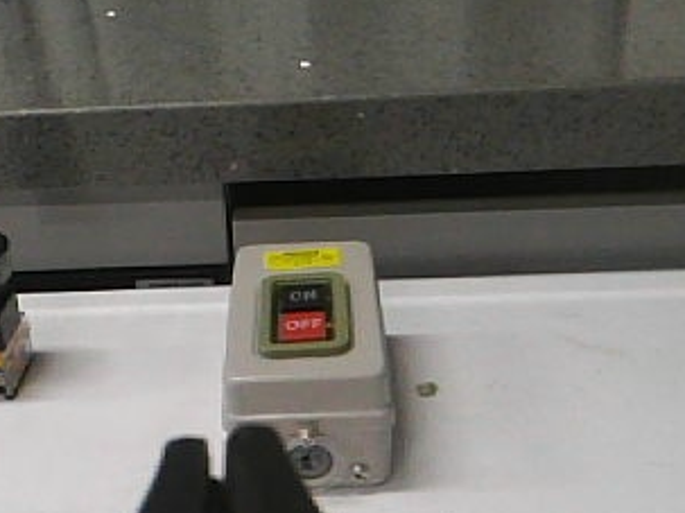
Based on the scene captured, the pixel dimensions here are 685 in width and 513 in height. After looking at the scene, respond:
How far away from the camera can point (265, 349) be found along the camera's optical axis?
1.279 feet

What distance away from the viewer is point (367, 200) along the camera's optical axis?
522 millimetres

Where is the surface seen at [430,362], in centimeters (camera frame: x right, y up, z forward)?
(3.6, -4.4, 47.2)

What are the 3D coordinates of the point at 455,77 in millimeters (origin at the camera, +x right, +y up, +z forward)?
(50, 80, 503)

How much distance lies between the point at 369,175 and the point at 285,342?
130 millimetres

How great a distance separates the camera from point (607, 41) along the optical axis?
542 mm

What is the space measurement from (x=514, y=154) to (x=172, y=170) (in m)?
0.15

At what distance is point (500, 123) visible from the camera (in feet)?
1.61

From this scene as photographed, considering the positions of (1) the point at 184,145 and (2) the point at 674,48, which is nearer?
(1) the point at 184,145

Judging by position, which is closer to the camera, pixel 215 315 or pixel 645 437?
pixel 645 437

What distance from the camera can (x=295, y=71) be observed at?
20.61 inches

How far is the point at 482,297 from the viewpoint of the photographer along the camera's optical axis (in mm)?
518

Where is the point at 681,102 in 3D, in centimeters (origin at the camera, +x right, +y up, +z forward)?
(14.1, 6.5, 48.7)

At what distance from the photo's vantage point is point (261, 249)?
0.46 metres

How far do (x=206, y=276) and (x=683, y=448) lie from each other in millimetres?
228

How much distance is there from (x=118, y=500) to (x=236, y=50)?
0.815 ft

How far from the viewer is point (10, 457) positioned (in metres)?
0.42

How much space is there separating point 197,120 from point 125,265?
0.09 metres

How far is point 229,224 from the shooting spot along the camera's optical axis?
0.53 metres

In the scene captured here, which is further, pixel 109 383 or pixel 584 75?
pixel 584 75

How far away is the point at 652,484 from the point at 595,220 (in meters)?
0.16

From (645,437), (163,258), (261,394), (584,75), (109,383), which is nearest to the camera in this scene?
(261,394)

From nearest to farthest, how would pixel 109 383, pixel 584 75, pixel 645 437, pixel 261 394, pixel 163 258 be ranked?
pixel 261 394
pixel 645 437
pixel 109 383
pixel 584 75
pixel 163 258
